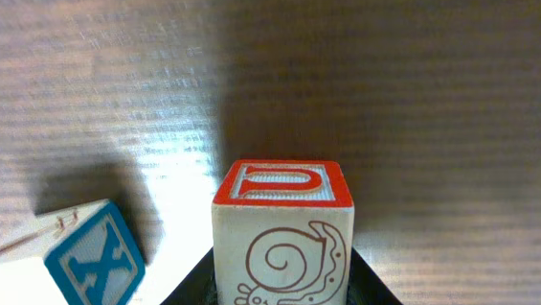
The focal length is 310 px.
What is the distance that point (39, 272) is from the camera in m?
0.07

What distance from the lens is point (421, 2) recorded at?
74mm

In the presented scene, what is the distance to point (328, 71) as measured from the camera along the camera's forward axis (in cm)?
8.1

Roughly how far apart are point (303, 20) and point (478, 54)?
0.04 meters

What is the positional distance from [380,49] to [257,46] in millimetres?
31

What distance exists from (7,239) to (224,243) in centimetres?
6.9

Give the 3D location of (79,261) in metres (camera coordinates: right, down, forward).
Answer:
(-0.050, 0.029, 0.082)

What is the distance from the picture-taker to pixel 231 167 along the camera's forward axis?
9.2cm

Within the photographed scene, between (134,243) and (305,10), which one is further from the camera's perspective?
(134,243)

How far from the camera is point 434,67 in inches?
3.09

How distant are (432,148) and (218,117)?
0.198ft

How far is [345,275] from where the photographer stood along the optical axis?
0.07m

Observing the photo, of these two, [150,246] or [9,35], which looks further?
[150,246]

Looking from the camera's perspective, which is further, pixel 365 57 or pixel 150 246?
pixel 150 246

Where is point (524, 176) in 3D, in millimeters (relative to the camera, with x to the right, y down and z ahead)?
(73, 7, 87)

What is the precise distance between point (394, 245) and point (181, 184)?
0.07 m

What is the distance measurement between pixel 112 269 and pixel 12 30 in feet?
0.23

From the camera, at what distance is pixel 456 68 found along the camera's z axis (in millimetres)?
78

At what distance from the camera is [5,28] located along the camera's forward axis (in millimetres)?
83

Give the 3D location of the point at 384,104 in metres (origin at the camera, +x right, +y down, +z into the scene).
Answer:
(0.031, -0.013, 0.083)

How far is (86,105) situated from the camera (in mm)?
89
